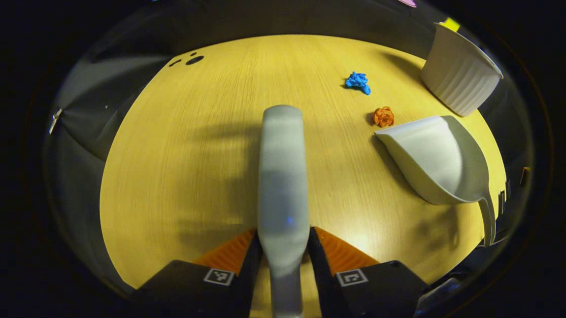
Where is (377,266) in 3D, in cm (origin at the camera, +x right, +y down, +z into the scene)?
(5.6, 7.1, 6.3)

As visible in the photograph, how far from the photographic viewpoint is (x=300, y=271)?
0.418 feet

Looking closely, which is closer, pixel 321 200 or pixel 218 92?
pixel 321 200

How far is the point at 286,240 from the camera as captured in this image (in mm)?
104

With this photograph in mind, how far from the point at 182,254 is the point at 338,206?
19.3 centimetres

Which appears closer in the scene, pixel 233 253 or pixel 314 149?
pixel 233 253

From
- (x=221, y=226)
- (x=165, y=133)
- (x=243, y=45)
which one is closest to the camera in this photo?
(x=221, y=226)

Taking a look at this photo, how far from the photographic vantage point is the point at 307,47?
31.3 cm

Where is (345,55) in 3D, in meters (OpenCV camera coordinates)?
(0.154, -0.292, 0.300)

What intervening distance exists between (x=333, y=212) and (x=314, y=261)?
0.07 m

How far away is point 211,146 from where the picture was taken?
0.19m

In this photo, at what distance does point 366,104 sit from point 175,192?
0.31m

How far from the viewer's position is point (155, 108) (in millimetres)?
235

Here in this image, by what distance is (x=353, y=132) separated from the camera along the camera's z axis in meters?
0.20

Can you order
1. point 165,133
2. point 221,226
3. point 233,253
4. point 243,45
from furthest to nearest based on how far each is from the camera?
point 243,45 → point 165,133 → point 221,226 → point 233,253

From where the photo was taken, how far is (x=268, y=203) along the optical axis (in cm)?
11.3

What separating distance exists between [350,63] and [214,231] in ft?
1.38

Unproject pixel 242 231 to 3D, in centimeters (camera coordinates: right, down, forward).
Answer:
(-4.1, 8.4, 14.8)

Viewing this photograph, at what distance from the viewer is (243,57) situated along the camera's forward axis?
0.29 metres

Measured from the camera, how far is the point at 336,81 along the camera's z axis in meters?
0.25

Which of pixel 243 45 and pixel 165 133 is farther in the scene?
pixel 243 45

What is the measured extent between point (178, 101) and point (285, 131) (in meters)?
0.24

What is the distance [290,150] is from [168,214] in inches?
6.80
